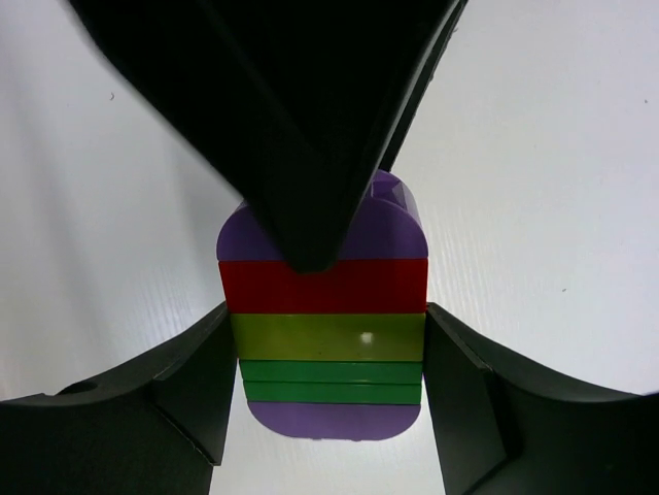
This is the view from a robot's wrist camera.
How far away does point <327, 480> sit from the point where this was shot?
A) 292 mm
B) 563 mm
C) 1083 mm
D) 2084 mm
Answer: A)
So is point <607, 243> further from the camera than 600 mm, would you say?
A) No
B) Yes
Answer: A)
Could you check if point <541, 339> is closer to the camera than 600 mm?
A) Yes
B) No
Answer: A)
Is the gap between the camera and point <55, 227> smaller than 160 mm?
A) Yes
B) No
Answer: B)
How far into the scene is point <119, 118>, counting from the camera?
A) 121 mm
B) 565 mm
C) 1222 mm
D) 261 mm
Answer: D)
